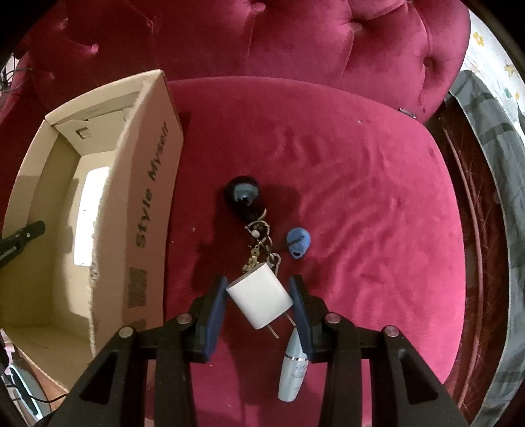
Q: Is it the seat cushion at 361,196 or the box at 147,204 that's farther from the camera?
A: seat cushion
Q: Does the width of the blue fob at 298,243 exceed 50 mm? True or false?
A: false
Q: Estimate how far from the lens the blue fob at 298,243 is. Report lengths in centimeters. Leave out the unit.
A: 21.2
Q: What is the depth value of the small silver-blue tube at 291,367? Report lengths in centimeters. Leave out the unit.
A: 16.6
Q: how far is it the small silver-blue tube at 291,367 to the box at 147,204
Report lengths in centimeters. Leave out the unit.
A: 20.7
